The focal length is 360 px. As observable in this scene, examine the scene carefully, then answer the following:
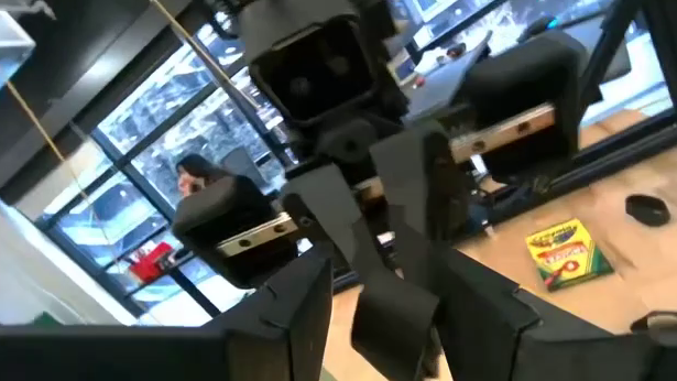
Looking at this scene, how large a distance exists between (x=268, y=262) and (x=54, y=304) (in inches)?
198.39

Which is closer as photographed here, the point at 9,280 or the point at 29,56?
the point at 29,56

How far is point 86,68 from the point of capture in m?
3.20

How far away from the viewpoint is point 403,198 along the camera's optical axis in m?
0.14

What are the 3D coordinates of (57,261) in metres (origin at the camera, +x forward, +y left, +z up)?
(4.048, 3.179, -0.805)

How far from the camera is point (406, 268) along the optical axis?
120 mm

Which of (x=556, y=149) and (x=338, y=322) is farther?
(x=338, y=322)

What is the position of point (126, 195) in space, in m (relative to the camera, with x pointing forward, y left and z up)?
(3.858, 2.287, -0.054)

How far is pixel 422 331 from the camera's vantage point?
0.09 m

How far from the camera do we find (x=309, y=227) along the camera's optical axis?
0.526ft

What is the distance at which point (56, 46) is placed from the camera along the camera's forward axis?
3174 millimetres

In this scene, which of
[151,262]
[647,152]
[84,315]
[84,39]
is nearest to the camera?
[647,152]

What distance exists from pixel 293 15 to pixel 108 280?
16.697 feet

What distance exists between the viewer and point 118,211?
12.931ft

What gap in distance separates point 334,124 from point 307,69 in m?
0.03

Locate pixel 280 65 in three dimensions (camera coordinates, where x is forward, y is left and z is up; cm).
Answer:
(14.9, 2.4, 5.2)

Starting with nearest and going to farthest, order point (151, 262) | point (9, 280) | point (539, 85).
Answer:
point (539, 85) < point (151, 262) < point (9, 280)

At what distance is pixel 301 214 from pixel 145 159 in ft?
13.34

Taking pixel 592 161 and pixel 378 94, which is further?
pixel 592 161

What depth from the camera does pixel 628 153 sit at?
503mm

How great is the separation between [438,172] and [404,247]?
1.62 inches

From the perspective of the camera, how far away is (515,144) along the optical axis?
17.2 centimetres

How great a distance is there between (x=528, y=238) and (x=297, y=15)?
0.47 meters
